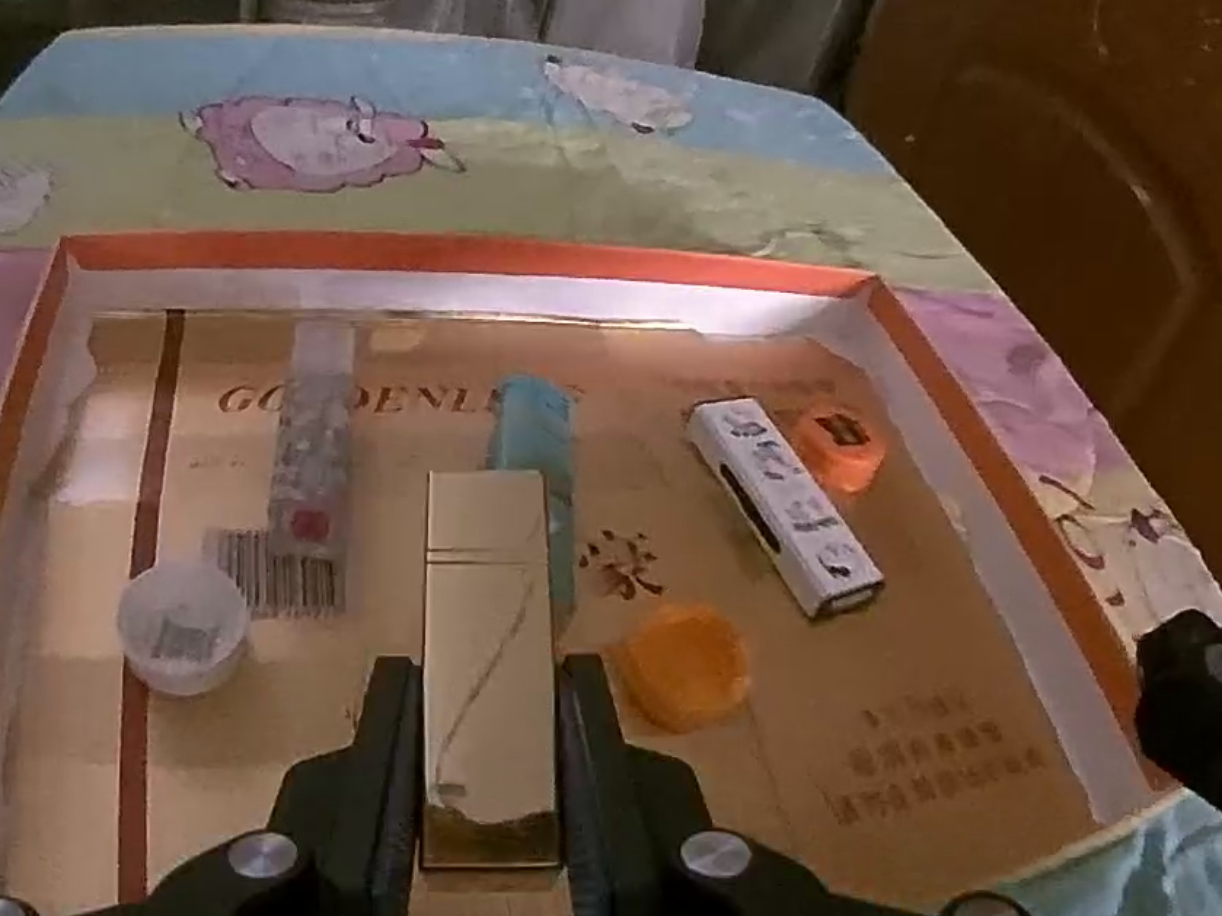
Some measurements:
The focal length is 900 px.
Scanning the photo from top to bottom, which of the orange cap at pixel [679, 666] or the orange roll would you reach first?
The orange roll.
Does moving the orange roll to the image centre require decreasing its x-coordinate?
Yes.
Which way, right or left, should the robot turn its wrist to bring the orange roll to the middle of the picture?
Right.
